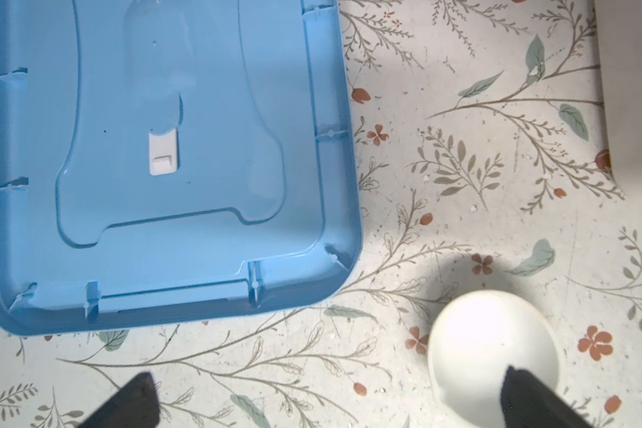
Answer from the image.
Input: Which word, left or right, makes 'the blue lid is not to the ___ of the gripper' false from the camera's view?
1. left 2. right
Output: 1.
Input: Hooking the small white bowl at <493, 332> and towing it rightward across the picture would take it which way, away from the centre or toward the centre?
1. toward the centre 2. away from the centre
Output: 2.
